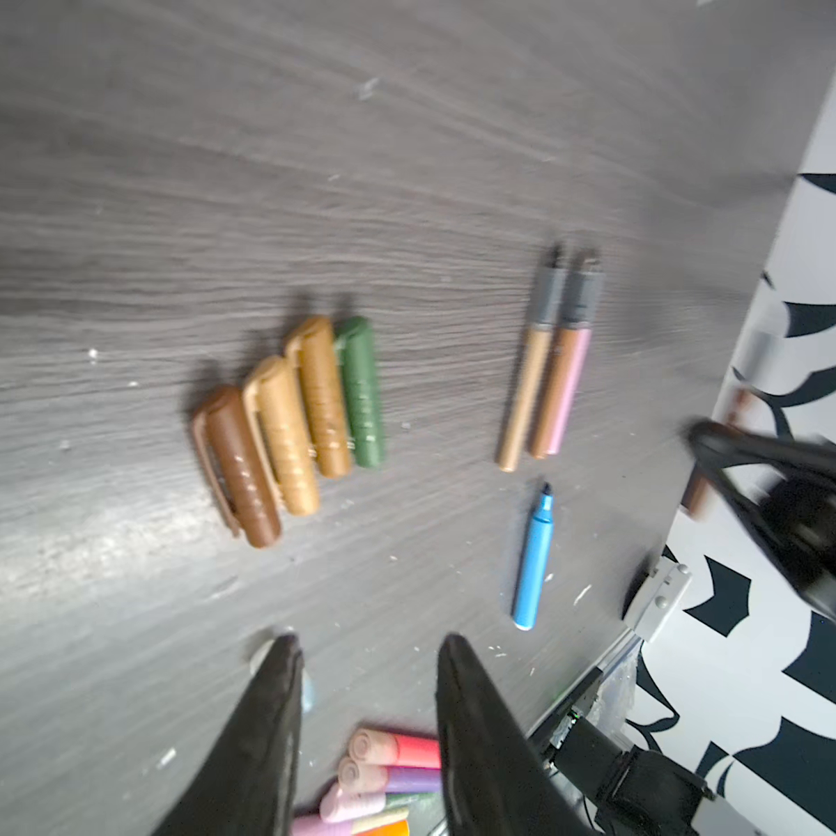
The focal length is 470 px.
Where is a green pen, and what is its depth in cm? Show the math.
Position in the image: (357, 352)
Edge pixels: (352, 317), (367, 466)
Span in pixels = √((367 - 352)² + (466 - 317)²) = 150 px
True span ≈ 5.7 cm
Depth = focal length · true span / span in pixels = 470 · 5.7 / 150 = 17.9 cm
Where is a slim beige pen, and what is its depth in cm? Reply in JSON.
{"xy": [552, 276], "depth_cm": 24.4}
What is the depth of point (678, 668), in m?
0.747
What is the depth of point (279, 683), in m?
0.078
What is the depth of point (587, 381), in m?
0.330
